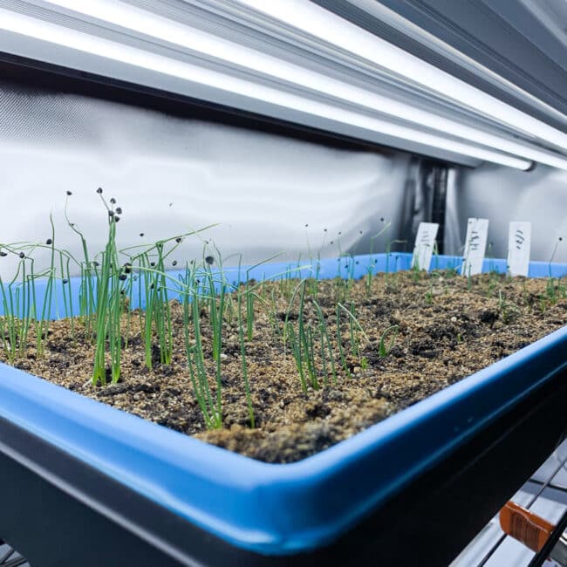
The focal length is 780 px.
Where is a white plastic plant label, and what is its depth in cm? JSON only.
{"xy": [474, 246], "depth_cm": 90.3}
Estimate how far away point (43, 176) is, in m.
0.661
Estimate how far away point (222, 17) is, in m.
0.548
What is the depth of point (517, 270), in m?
0.900
